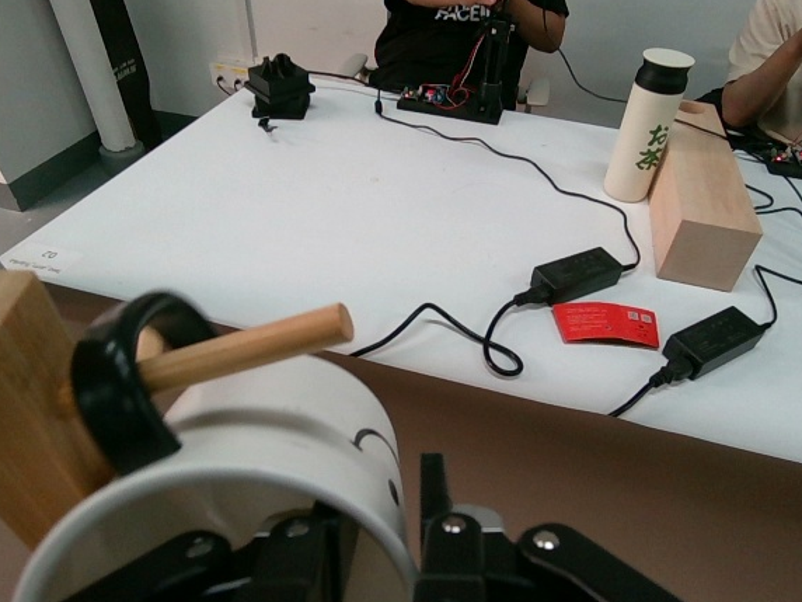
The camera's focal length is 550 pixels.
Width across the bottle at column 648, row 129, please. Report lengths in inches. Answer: Approx. 2.6 in
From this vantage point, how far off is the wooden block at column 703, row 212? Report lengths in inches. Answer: Approx. 25.9 in
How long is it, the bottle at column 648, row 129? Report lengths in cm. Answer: Approx. 22.1 cm
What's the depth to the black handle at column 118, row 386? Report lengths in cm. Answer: Approx. 12.1 cm
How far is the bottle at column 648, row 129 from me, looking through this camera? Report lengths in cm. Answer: Approx. 76.7 cm
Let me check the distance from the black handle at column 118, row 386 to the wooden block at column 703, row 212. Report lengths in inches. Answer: Approx. 26.9 in
